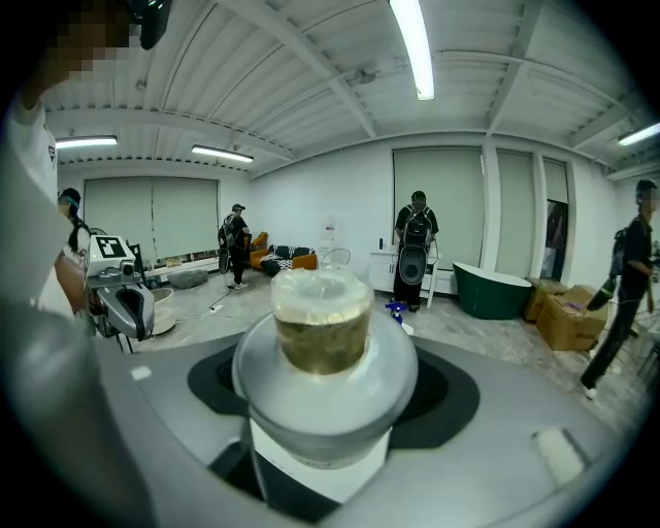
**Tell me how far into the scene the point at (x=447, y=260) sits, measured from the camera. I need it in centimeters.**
From the lens, the point at (x=447, y=260) is about 236 cm away.

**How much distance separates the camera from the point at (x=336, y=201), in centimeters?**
The camera sees the point at (x=336, y=201) at a depth of 313 cm.

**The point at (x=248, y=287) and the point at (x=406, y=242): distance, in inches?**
The vector from the point at (x=248, y=287) to the point at (x=406, y=242) has a length of 116 in.

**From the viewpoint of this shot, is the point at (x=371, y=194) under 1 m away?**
No.

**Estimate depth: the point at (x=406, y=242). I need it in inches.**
The distance from the camera to the point at (x=406, y=242) is 69 in.

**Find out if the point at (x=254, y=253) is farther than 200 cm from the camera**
Yes.

